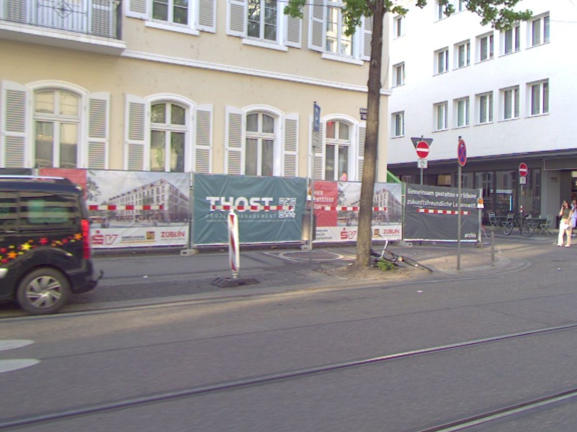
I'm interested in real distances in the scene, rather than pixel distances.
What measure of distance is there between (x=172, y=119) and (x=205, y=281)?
5.97 m

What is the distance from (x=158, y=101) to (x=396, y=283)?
26.2 ft

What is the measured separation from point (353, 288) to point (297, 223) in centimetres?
599

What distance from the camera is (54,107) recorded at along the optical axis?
12286 mm

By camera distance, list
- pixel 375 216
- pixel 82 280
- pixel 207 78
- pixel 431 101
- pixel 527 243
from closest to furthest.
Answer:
pixel 82 280, pixel 207 78, pixel 375 216, pixel 527 243, pixel 431 101

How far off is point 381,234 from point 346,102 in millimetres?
4155

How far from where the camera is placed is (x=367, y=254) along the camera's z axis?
1190 centimetres

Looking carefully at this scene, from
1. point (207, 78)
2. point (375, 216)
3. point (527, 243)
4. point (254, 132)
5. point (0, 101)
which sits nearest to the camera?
point (0, 101)

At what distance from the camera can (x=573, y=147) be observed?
2149 cm

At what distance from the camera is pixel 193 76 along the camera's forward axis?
13691mm

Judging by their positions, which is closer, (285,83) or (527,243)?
(285,83)

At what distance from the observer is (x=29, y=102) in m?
12.0

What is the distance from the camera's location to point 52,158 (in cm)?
1234

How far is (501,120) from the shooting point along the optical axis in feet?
86.1

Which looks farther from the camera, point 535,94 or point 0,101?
point 535,94

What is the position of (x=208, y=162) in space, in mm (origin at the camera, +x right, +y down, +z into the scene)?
(-2171, -1416, 13968)

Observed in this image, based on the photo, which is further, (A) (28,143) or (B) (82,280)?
(A) (28,143)

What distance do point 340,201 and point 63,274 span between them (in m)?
9.47

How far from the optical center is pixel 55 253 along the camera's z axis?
704 cm

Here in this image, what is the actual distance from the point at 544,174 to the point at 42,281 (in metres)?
23.5

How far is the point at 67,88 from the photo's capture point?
40.6ft

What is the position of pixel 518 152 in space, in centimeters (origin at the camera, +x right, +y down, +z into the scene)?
(1086, -286, 2381)

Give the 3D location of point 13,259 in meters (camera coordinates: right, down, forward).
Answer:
(-3.61, 0.55, 6.89)
